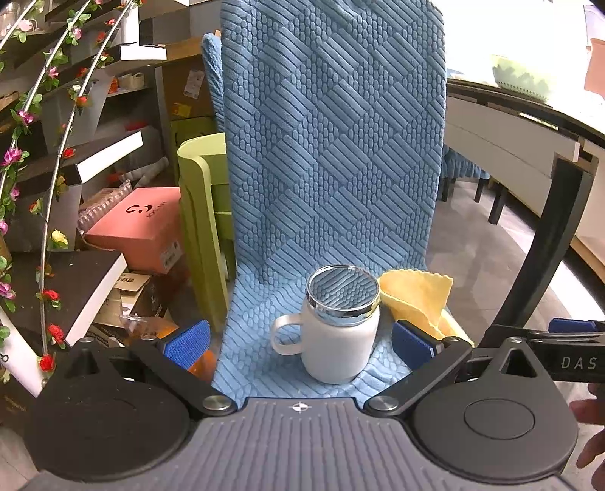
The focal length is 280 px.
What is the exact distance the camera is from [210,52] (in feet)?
2.23

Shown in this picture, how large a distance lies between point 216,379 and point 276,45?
446 millimetres

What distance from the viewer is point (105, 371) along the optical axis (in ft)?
0.21

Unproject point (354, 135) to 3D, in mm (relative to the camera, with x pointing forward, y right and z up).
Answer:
(386, 80, 174)

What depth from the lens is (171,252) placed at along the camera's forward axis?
2.339ft

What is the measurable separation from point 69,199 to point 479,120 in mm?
1097

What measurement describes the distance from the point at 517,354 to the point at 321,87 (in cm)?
39.1

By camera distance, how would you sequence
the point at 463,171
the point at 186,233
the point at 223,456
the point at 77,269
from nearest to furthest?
1. the point at 223,456
2. the point at 77,269
3. the point at 186,233
4. the point at 463,171

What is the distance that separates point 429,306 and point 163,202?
30.84 inches

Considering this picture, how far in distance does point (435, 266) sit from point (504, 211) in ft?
3.25

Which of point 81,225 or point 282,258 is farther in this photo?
point 81,225

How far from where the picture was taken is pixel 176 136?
1.13 metres

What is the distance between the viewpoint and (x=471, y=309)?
3.102 feet

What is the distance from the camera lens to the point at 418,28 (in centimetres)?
29.4

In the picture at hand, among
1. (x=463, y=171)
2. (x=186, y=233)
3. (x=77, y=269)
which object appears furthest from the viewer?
(x=463, y=171)

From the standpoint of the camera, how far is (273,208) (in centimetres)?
42.9

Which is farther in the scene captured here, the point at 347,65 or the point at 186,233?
the point at 186,233

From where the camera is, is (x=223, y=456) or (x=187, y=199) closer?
(x=223, y=456)

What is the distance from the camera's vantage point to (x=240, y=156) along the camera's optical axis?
1.284 feet

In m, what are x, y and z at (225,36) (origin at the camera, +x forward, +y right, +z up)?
(0.300, -0.105, 0.304)

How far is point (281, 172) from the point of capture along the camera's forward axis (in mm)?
404

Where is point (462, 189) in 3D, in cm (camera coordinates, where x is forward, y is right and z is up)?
(183.4, 121.7, 47.7)

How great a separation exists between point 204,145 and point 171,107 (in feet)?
2.30
